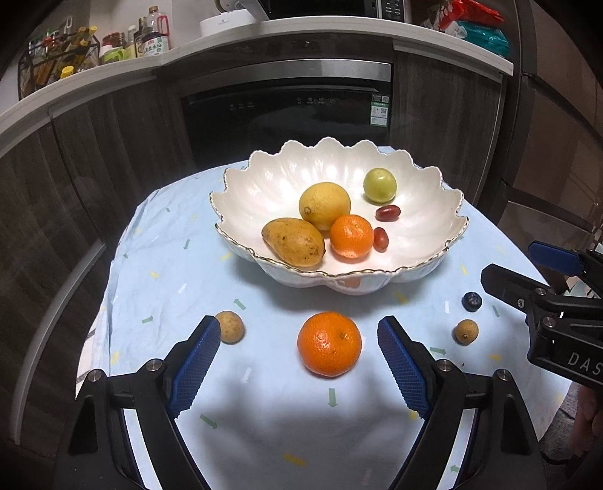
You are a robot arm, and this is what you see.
From where the picture was taken, the green fruit at column 380, row 185 is about twenty-eight centimetres away.
Of the two, the white scalloped bowl at column 241, row 181 and the mandarin at column 351, row 236, the one nearest the camera is the mandarin.
For the mandarin at column 351, row 236, the width is four centimetres.
Of the mango at column 294, row 241 and the oven at column 286, row 113, the shallower in depth is the mango.
The lemon at column 324, row 205 has a depth from the camera of twenty-three centimetres.
